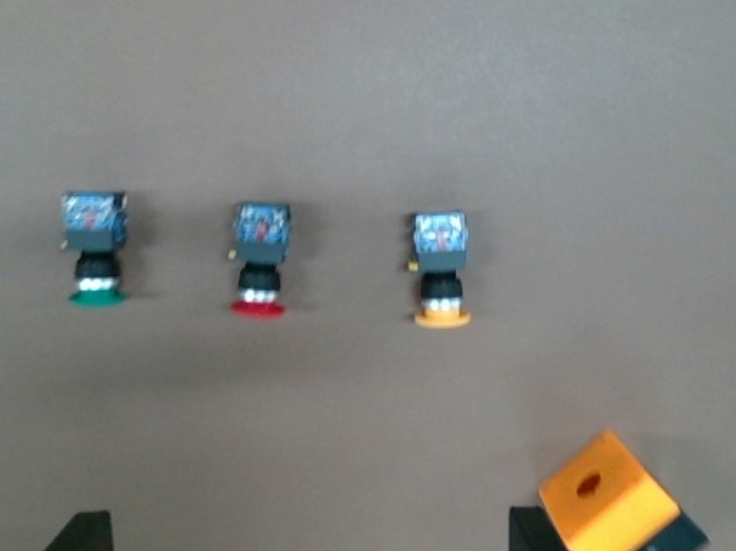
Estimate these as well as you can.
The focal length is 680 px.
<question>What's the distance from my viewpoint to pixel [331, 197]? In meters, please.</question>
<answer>approx. 0.473 m</answer>
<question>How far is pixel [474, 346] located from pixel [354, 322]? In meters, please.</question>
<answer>approx. 0.090 m</answer>
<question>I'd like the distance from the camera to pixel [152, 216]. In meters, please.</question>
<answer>approx. 0.475 m</answer>
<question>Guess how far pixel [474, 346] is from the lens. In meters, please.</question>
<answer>approx. 0.495 m</answer>
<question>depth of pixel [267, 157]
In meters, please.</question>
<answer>approx. 0.467 m</answer>
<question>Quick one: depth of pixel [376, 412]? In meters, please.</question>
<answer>approx. 0.504 m</answer>
